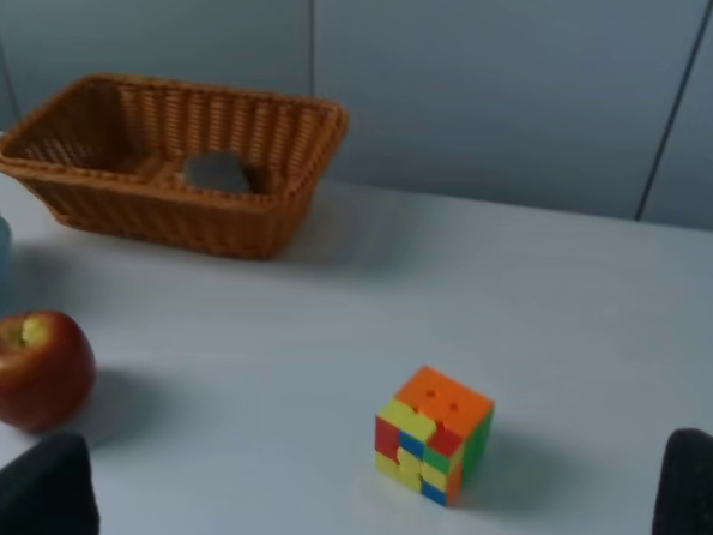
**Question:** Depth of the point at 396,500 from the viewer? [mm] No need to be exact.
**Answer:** Roughly 465 millimeters.

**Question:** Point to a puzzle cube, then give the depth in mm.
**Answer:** 433,434, 433 millimeters

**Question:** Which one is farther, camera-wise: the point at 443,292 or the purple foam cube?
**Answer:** I don't see a purple foam cube.

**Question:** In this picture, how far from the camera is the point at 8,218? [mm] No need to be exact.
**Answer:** Maybe 698 millimeters.

